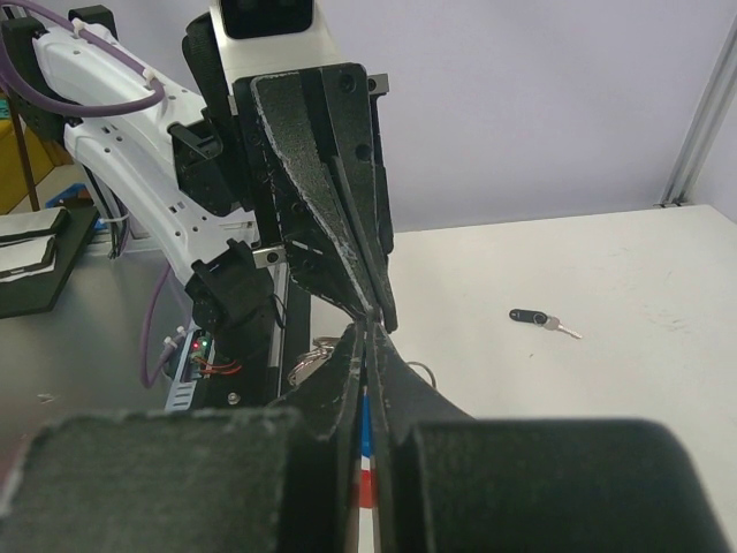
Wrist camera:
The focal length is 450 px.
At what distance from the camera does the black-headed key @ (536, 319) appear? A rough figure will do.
Roughly 23 inches.

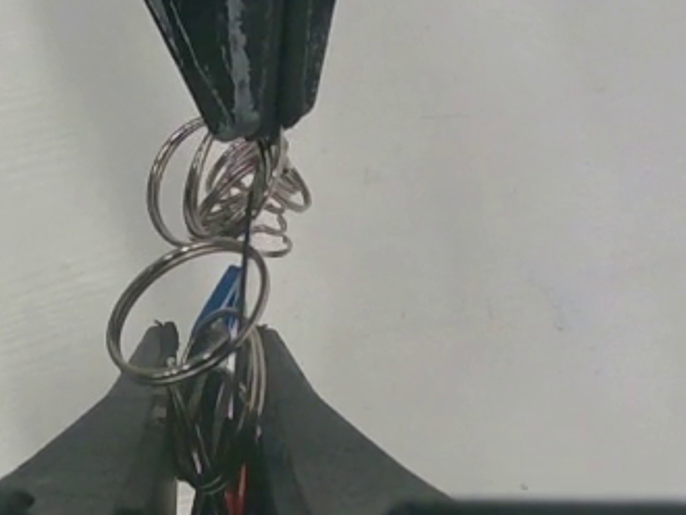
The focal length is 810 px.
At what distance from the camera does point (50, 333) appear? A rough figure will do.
Roughly 14 inches.

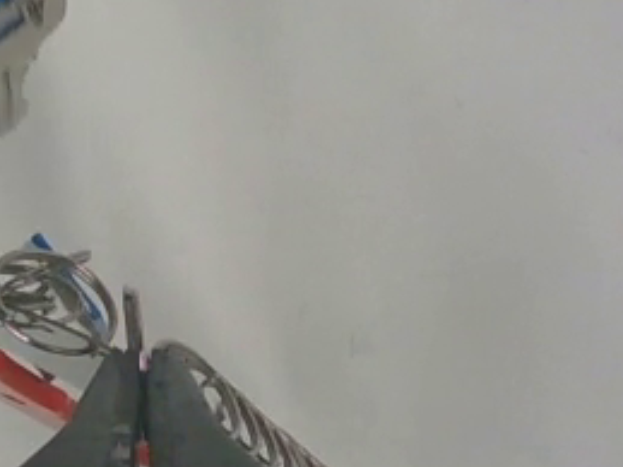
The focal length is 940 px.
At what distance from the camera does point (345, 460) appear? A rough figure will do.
Roughly 15 inches.

